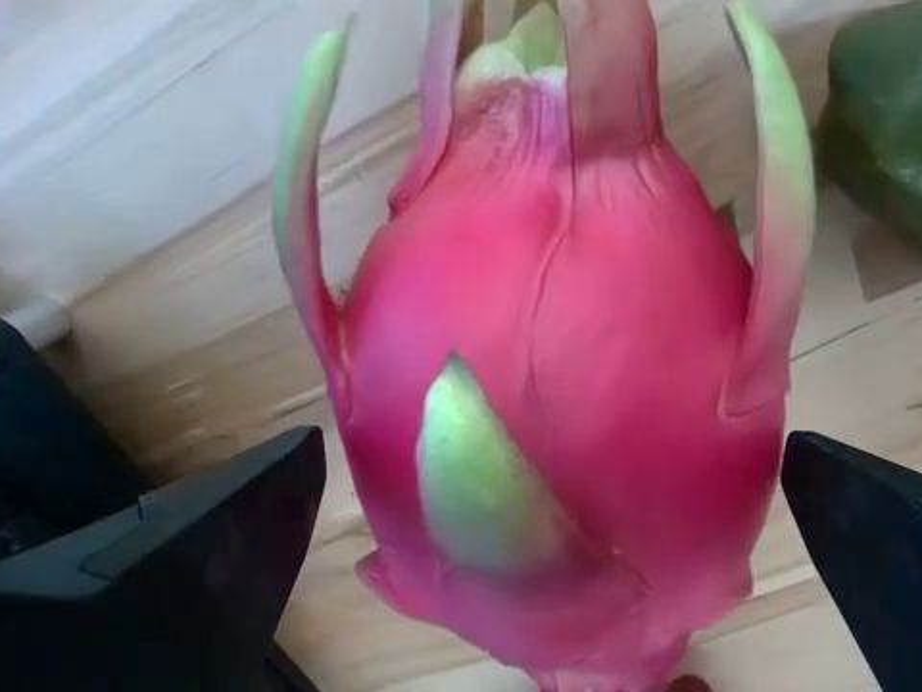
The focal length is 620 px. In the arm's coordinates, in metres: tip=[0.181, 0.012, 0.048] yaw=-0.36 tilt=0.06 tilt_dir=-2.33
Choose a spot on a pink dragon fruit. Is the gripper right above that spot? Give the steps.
Pink dragon fruit: pixel (556, 366)
Spot straight below the gripper: (568, 460)
Gap right in the picture ≈ -0.003 m
Gap up in the picture ≈ 0.022 m
Picture right, in the arm's axes = (cos(yaw), sin(yaw)) = (cos(-0.36), sin(-0.36)) = (0.936, -0.352)
Picture up, in the arm's axes = (-sin(yaw), cos(yaw)) = (0.352, 0.936)
Move = gap right · picture right + gap up · picture up = -0.003 · (0.936, -0.352) + 0.022 · (0.352, 0.936) = (0.005, 0.022) m
Goal = tip + move = (0.181, 0.012) + (0.005, 0.022) = (0.186, 0.034) m
Length of the move = √(0.005² + 0.022²) = 0.023 m
Lined up (within 0.02 m)? 0.023 ≥ 0.02, so no
